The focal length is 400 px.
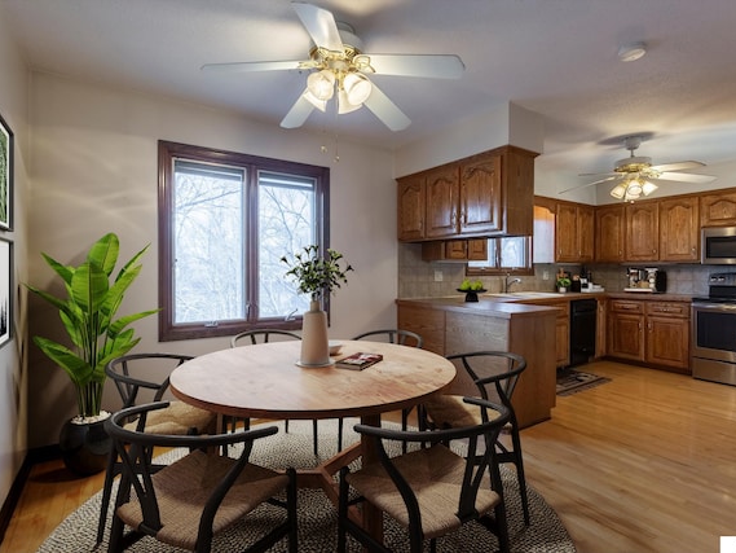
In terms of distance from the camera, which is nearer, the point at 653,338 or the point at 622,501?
the point at 622,501

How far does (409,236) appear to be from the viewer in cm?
410

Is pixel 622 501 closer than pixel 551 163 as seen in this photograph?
Yes

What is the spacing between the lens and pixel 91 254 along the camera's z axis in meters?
2.41

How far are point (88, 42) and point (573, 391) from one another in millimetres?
4744

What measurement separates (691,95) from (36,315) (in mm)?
4690

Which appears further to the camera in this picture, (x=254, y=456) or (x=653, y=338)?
(x=653, y=338)

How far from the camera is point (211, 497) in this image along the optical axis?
1.17m

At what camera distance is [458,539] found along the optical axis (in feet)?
6.01

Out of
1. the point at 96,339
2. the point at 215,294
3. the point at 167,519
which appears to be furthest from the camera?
the point at 215,294

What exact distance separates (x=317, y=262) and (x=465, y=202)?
197cm

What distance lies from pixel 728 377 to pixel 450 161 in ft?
12.3

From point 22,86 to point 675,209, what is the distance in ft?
20.9

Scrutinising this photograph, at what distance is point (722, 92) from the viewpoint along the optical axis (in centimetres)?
283

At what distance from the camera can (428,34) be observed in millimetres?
2149

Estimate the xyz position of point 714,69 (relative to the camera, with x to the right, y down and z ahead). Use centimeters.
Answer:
(215, -128, 248)

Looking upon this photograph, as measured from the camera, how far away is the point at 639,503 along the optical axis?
6.96 ft

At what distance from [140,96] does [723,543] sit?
165 inches

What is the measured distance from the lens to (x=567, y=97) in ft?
9.62

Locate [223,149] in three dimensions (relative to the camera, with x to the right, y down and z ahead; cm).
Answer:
(-116, -101, 322)

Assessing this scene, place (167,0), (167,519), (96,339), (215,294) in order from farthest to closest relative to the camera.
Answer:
(215,294)
(96,339)
(167,0)
(167,519)

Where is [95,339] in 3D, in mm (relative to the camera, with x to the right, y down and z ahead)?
(-1611, 374, 2381)

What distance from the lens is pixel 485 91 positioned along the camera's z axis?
283cm
